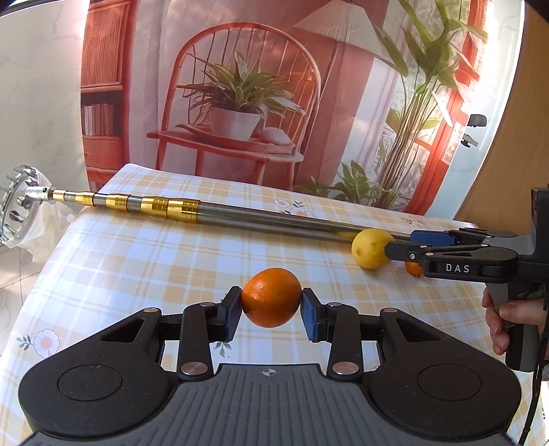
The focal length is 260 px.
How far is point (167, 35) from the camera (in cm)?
48.9
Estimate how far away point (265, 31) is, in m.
0.498
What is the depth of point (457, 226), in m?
0.530
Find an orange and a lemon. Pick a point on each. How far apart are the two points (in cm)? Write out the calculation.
Orange: at (271, 297), depth ≈ 12.9 cm
Lemon: at (372, 249), depth ≈ 29.9 cm
Difference in the image plane ≈ 12.6 cm
Depth difference = 29.9 - 12.9 = 17.0 cm
Straight-line distance = sqrt(difference in the image plane^2 + depth difference^2) = sqrt(12.6^2 + 17.0^2) = 21.2 cm
